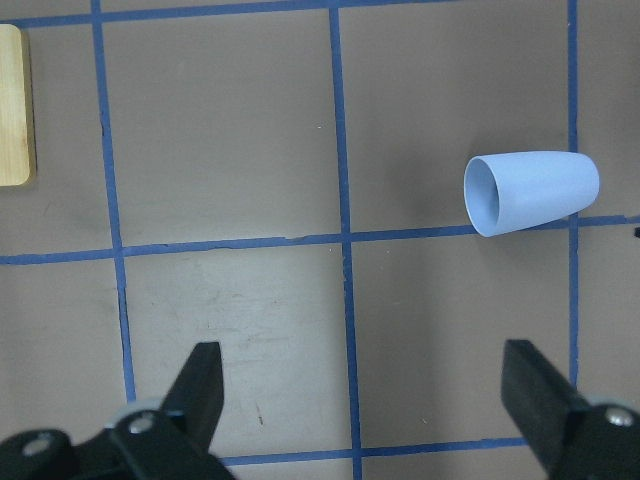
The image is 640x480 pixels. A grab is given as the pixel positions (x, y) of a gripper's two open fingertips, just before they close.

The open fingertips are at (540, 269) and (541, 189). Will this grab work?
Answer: No

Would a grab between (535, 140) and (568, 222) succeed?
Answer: Yes

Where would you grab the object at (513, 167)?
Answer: [[530, 143], [536, 234]]

